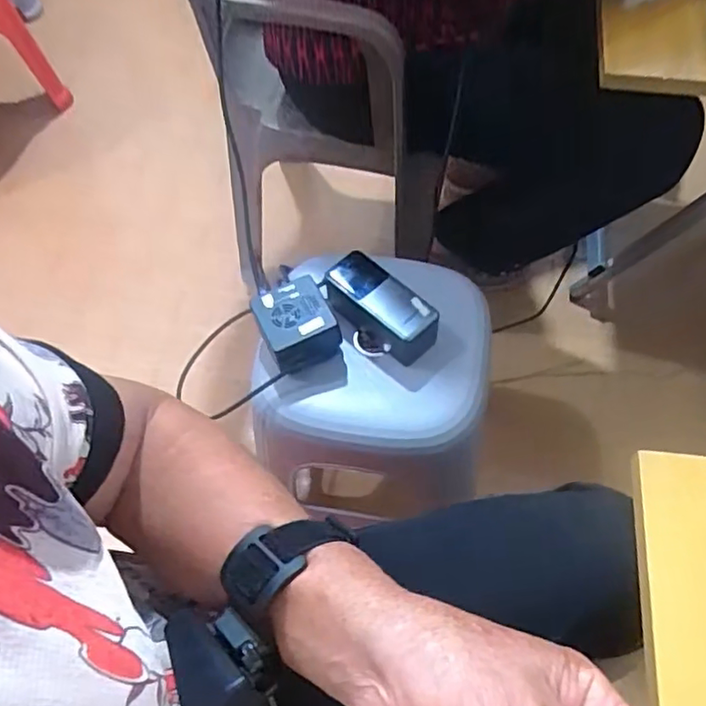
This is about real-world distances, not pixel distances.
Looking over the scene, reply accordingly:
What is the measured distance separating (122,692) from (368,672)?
8.5 cm

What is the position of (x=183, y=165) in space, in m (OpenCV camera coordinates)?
(-0.339, -0.365, 1.299)

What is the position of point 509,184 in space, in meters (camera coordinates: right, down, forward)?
(0.225, -0.229, 0.878)

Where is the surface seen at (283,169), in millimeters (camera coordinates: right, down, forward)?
(-131, -343, 1236)

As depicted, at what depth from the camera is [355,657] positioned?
0.691 ft

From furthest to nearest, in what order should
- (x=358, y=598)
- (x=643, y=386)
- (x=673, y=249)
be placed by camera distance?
1. (x=673, y=249)
2. (x=643, y=386)
3. (x=358, y=598)

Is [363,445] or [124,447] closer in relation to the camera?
[124,447]

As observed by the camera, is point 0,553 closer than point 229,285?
Yes

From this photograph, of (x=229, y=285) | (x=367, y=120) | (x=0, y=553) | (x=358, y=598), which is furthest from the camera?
(x=229, y=285)

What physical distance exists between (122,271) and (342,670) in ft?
3.624

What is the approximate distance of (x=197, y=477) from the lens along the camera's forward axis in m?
0.288

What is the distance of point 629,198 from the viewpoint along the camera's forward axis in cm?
79.7

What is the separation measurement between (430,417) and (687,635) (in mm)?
335

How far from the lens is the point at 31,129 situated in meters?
1.417

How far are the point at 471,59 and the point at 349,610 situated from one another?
72.1 centimetres

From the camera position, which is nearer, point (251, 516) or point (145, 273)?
point (251, 516)

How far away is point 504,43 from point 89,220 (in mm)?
891

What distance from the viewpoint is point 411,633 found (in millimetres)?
201

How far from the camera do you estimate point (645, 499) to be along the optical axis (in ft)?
1.147

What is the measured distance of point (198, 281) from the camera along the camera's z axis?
113.4 cm

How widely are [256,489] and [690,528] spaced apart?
10.23 inches

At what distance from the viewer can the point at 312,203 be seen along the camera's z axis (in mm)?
1306

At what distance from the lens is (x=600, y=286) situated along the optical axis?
1.074 meters
